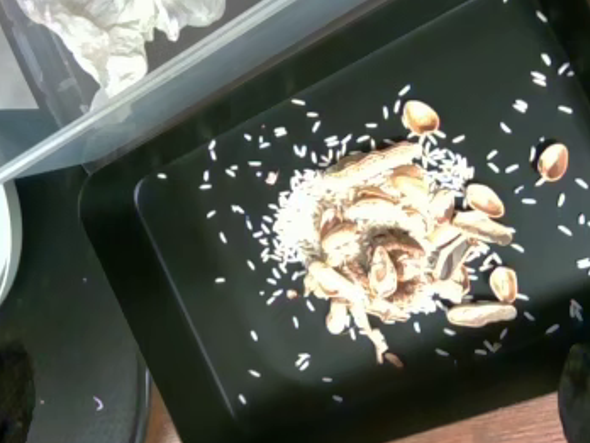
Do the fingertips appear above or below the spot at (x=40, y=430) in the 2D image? Above.
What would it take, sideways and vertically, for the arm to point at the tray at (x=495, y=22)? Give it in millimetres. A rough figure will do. Right by 99 millimetres / up by 24 millimetres.
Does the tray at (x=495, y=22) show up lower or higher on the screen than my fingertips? Higher.
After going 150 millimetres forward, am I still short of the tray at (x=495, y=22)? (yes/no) Yes.
